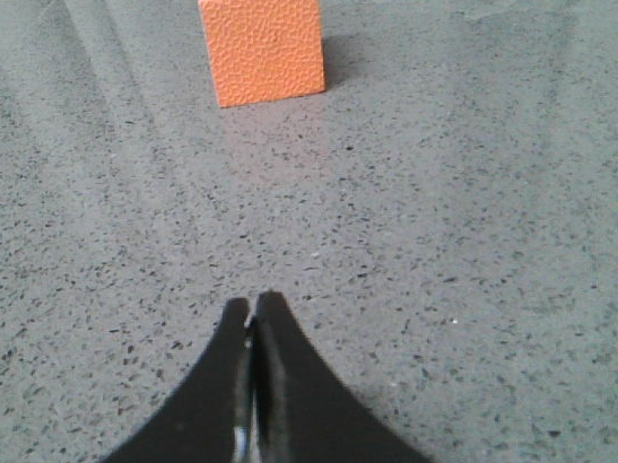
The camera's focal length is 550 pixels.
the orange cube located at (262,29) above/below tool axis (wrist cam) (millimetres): 45 up
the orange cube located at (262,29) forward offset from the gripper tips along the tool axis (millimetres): 198
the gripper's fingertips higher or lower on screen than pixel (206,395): higher
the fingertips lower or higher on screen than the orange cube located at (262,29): lower
